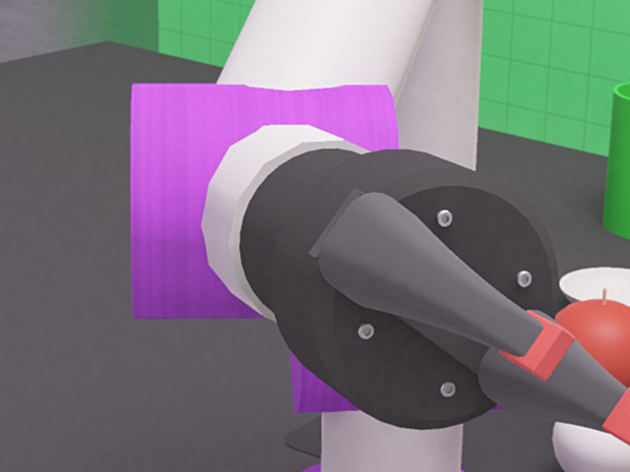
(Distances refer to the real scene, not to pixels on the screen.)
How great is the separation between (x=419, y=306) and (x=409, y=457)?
0.397m

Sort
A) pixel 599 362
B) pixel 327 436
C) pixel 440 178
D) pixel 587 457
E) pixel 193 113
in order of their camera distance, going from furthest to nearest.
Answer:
1. pixel 599 362
2. pixel 587 457
3. pixel 327 436
4. pixel 193 113
5. pixel 440 178

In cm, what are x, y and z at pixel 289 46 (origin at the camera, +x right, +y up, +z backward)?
(-1.0, 7.4, -71.1)

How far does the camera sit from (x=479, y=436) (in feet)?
3.543

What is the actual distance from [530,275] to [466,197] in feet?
0.109

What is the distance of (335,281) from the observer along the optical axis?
52.2 centimetres

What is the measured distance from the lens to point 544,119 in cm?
181.1

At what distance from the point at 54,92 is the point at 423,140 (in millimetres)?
1064

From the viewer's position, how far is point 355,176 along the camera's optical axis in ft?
1.830

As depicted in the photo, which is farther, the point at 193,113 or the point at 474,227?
the point at 193,113

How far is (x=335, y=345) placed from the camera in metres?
0.539

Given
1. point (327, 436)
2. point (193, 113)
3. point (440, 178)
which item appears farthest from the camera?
point (327, 436)

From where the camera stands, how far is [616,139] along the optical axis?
1431mm

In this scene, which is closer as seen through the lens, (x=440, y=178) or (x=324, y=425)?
(x=440, y=178)

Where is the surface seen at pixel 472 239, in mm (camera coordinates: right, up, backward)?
(48, -1, -547)

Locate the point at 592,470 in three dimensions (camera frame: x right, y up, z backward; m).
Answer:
(0.151, -0.128, -0.990)

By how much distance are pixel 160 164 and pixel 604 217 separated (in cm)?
85.3

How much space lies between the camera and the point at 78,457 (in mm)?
1043

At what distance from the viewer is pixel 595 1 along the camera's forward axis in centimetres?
174.1

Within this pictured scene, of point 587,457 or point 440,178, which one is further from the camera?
point 587,457

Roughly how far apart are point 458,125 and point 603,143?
96.1 cm

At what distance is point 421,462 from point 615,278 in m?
0.468

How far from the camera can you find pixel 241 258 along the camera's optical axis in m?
0.631
